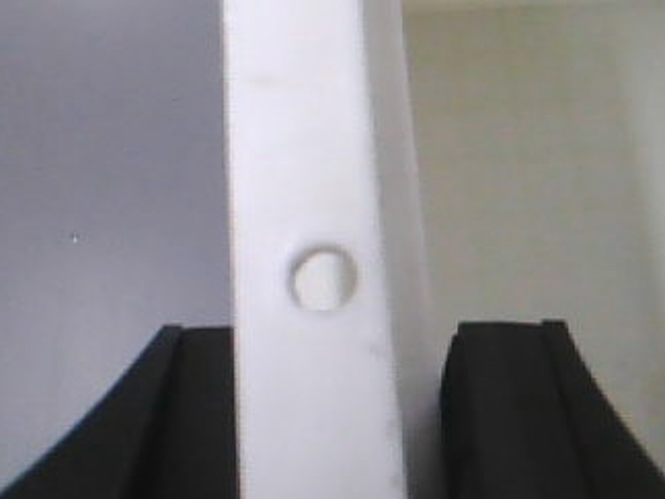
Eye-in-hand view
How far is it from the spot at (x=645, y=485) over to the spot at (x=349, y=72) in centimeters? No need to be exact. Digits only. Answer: 5
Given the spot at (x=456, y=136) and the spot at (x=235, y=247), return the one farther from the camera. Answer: spot at (x=456, y=136)
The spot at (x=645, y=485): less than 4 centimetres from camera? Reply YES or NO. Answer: NO.
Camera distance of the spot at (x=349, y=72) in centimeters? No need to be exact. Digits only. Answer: 10
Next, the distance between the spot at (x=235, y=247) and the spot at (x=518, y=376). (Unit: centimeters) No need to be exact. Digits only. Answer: 3
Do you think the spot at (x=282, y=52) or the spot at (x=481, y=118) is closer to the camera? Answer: spot at (x=282, y=52)
